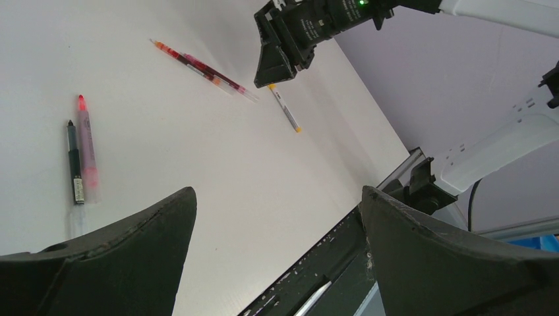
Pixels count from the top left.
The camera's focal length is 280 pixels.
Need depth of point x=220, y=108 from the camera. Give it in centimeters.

47.0

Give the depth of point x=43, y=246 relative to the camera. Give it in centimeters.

27.4

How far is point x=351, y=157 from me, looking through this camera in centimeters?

62.4

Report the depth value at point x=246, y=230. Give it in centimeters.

40.5

